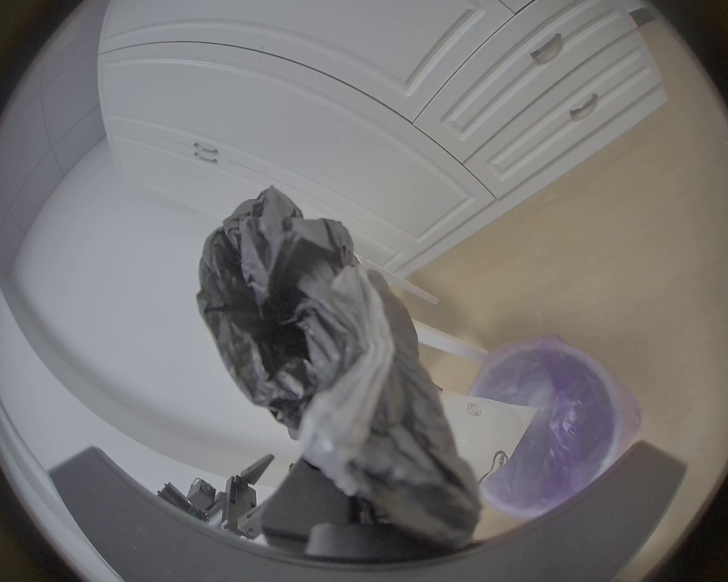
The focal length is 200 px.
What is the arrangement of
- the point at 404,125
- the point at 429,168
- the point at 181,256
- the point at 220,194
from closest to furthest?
the point at 404,125, the point at 429,168, the point at 220,194, the point at 181,256

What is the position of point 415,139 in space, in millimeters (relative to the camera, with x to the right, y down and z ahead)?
(142, -413, 457)

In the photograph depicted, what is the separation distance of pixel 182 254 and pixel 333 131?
1.06m

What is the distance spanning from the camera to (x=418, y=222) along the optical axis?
72.3 cm

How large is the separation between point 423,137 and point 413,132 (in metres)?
0.03

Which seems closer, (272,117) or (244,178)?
(272,117)

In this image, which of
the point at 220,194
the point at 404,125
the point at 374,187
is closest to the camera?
the point at 404,125

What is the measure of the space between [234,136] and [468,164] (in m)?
0.75

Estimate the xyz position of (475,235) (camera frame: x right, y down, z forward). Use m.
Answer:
(0.440, -0.218, 0.715)

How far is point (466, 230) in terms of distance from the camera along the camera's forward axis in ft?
2.34

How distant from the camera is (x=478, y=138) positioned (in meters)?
0.41

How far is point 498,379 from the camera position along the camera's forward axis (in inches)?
10.17

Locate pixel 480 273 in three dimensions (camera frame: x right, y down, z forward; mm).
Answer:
(403, -59, 634)

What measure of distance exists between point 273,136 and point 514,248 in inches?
32.76

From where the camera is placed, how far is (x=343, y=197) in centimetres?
68.1

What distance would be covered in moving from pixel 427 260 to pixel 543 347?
75.5cm

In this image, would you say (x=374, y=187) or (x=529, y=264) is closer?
(x=529, y=264)

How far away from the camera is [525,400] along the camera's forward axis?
24.8 centimetres

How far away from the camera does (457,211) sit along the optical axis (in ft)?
2.10

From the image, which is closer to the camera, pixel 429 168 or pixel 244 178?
pixel 429 168

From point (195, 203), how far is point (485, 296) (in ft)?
4.37

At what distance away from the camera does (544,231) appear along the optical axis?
44.5cm

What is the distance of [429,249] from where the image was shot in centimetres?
84.5
